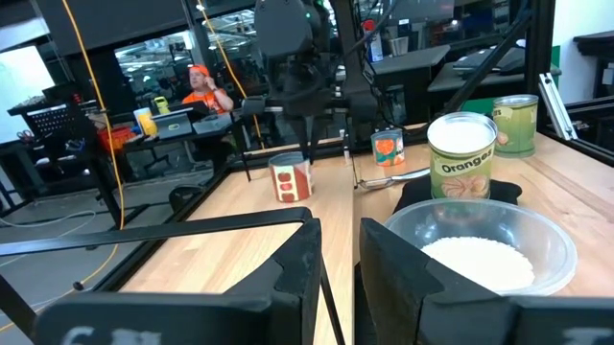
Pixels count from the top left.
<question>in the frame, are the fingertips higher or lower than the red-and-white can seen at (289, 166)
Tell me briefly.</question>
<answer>The fingertips are lower in the frame.</answer>
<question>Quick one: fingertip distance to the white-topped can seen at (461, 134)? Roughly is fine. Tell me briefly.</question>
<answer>It measures 11 in.</answer>
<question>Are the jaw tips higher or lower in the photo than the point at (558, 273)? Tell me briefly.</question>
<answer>The jaw tips are higher in the photo.</answer>
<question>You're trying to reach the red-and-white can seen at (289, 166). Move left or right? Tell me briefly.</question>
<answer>The answer is left.</answer>
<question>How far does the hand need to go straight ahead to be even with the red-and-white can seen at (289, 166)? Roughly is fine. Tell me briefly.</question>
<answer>The red-and-white can seen at (289, 166) is 13 in ahead.</answer>
